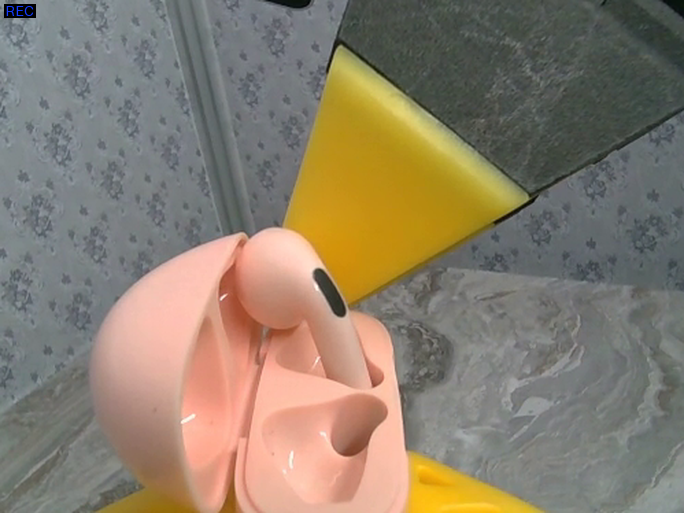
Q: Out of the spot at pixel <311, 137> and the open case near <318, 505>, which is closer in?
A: The open case near <318, 505>.
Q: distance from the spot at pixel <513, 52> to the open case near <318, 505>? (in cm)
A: 6.7 centimeters.
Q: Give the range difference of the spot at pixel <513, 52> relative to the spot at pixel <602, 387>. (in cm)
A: -39.6 centimeters.
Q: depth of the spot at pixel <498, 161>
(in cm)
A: 7.8 centimeters.
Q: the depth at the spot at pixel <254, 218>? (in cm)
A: 90.4 centimeters.
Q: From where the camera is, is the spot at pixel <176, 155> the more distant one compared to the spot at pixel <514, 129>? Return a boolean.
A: True
